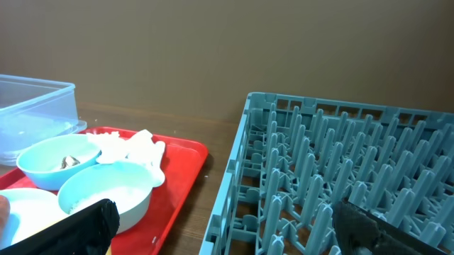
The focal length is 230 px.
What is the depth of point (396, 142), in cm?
52.2
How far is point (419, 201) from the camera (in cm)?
33.1
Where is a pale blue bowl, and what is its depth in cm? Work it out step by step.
Position in the image: (40, 159)
Opposite edges: (29, 178), (87, 138)
Span in pixels = √((87 - 29)² + (178 - 138)²) = 70 px
True span ≈ 10.9 cm
Distance from the camera = focal length × true span / span in pixels = 230 × 10.9 / 70 = 35.8 cm
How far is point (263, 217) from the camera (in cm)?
31.9
